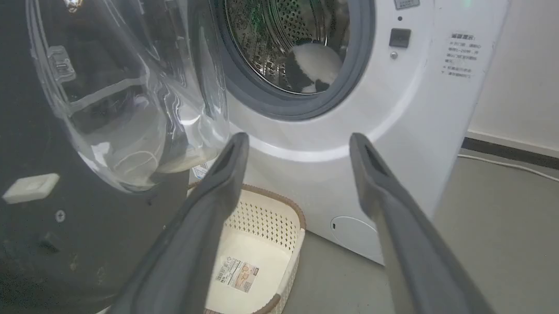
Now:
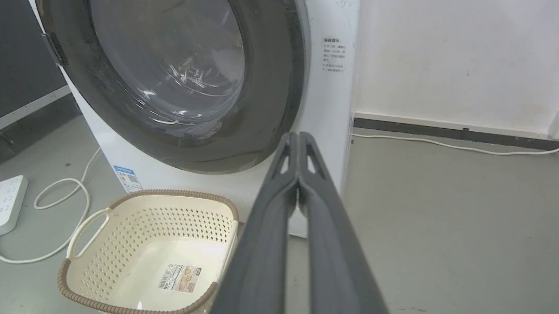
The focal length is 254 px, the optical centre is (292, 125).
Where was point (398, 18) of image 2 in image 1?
[511, 20]
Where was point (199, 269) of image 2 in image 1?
[256, 268]
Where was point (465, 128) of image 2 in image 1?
out of view
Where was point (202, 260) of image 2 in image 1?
[261, 261]
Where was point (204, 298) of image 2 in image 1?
[265, 309]
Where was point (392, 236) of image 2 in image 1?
[477, 278]
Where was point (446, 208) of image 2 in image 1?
[549, 256]
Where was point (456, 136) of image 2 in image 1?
out of view
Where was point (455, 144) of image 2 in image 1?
out of view
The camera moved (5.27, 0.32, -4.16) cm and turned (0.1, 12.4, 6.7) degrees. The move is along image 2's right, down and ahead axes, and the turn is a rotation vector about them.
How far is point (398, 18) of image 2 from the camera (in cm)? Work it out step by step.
Match in image 1: (511, 20)
Lens distortion: too large to triangulate
Depth ≈ 75.1 cm
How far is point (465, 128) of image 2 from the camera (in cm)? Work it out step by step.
Match in image 1: out of view, so can't triangulate
Depth ≈ 86.6 cm
